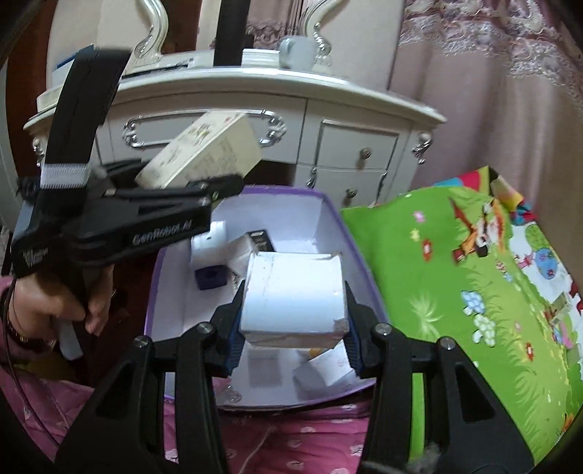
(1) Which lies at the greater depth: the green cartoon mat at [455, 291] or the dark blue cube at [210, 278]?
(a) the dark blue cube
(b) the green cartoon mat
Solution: a
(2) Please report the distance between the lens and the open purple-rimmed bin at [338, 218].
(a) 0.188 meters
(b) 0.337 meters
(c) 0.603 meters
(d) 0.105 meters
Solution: b
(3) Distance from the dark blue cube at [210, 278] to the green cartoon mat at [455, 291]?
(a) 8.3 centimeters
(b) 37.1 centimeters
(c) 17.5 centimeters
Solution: b
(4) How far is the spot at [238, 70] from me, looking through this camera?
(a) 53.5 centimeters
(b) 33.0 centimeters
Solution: b
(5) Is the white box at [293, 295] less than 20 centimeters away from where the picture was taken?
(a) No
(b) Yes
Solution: b
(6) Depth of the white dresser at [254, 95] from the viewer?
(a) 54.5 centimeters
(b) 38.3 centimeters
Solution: b
